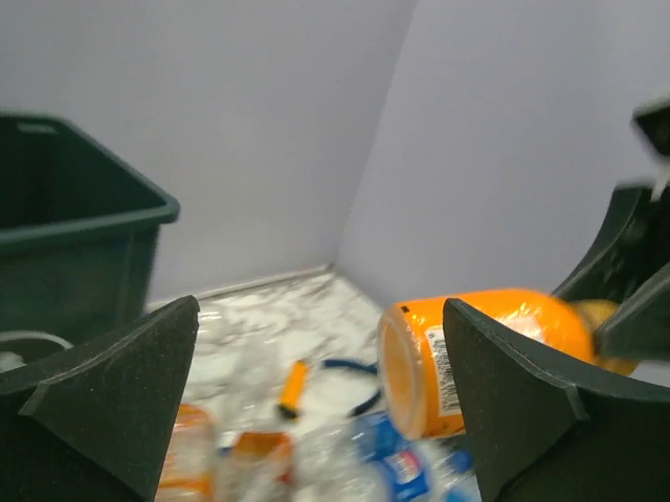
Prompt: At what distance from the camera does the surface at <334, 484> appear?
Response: 547 millimetres

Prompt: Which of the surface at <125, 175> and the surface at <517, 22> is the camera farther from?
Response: The surface at <517, 22>

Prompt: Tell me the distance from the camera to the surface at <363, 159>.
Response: 957 millimetres

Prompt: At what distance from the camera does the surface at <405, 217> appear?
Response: 928 millimetres

